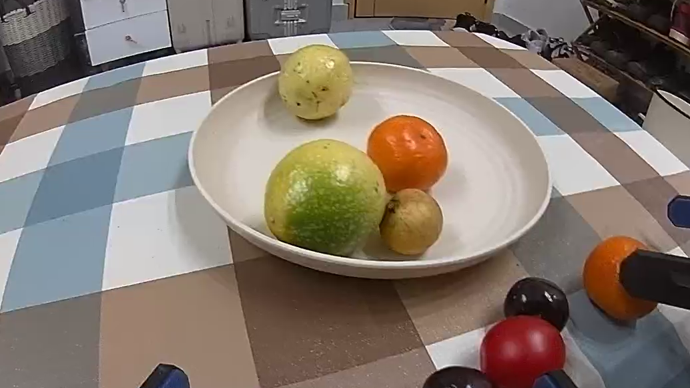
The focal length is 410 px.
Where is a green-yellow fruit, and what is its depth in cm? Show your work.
Position in the image: (325, 197)
Edge pixels: (268, 177), (383, 215)
Span in the image = √((383 - 268)² + (215 - 177)²) = 121 px
Actual span ≈ 5.7 cm
Depth = focal length · actual span / span in the image = 410 · 5.7 / 121 = 19.3 cm
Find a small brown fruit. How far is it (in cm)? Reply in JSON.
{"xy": [412, 222], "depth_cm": 20.1}
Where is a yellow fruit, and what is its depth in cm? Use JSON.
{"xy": [315, 82], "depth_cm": 27.3}
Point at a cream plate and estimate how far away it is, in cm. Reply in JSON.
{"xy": [478, 145], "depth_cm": 29.3}
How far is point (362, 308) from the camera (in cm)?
20.0
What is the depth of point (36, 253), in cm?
20.4
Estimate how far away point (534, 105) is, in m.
0.38
